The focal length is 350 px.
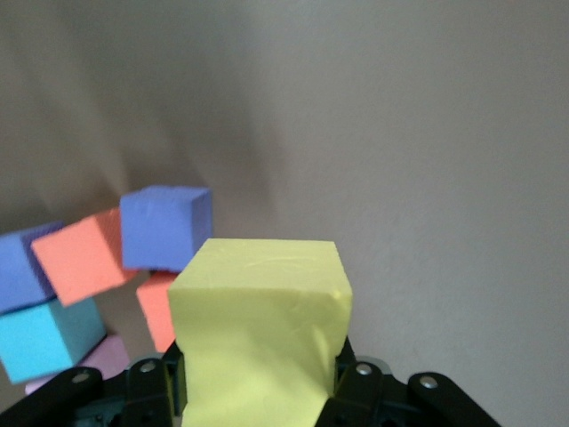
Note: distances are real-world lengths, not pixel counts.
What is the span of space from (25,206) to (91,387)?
0.31m

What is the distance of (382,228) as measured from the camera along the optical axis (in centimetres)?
32.1

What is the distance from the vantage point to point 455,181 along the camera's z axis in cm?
31.0

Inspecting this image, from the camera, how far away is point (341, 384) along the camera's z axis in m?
0.11

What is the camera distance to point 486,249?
32.1cm

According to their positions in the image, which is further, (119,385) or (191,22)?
(191,22)

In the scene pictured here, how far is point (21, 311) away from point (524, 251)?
1.486ft

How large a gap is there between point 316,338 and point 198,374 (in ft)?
0.15

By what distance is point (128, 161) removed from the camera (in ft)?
1.05

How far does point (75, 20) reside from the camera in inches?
11.74

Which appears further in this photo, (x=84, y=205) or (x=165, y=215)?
(x=84, y=205)

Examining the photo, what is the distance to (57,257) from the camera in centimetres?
28.1

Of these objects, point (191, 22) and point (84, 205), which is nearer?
point (191, 22)

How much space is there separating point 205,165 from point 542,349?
37.4 centimetres

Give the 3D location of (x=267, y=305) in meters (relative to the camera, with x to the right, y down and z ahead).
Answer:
(-0.007, 0.031, 0.122)

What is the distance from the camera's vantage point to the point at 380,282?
332 millimetres

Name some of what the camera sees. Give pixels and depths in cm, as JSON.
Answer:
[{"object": "yellow foam cube", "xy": [260, 334], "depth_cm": 12.5}]

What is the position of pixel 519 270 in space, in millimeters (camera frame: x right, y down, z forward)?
(220, 51, 324)
